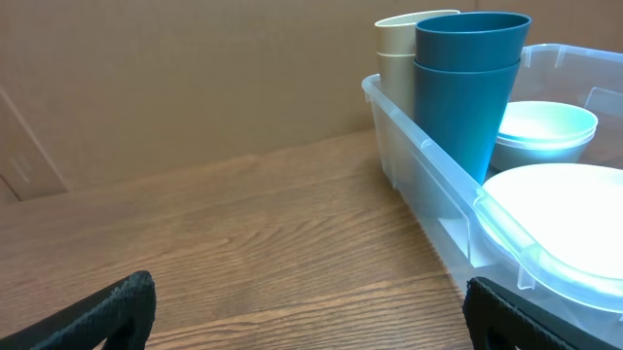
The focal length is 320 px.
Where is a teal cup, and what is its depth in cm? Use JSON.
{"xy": [467, 79], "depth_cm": 25.5}
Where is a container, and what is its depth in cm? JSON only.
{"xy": [427, 170], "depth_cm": 24.7}
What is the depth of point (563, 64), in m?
0.42
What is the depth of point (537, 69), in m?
0.44
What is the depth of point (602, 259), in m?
0.26
